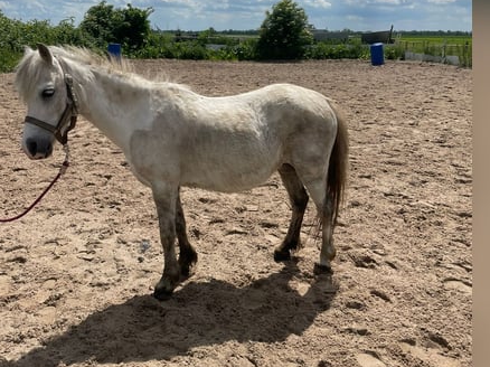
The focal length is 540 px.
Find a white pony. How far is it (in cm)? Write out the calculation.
Position in the image: (191, 141)
Opposite edges: (15, 83), (344, 188)
Apparent size = √((344 - 15)² + (188 - 83)²) = 345 px
Real size ≈ 155.0 cm
Distance from the camera = focal length × real size / apparent size = 540 × 155.0 / 345 = 242.6 cm
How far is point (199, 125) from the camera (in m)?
2.410
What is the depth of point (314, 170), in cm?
257.8
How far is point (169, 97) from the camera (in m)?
2.429
